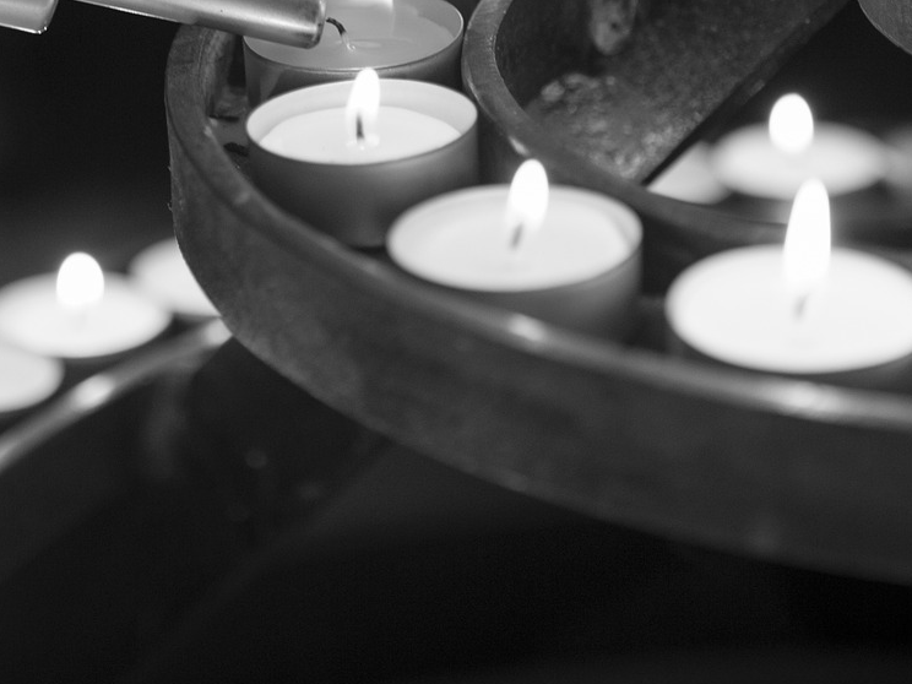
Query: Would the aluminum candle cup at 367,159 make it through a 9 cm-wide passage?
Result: Yes.
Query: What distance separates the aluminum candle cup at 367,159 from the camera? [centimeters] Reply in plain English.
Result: Along the camera's viewing axis, the aluminum candle cup at 367,159 is 54.2 cm out.
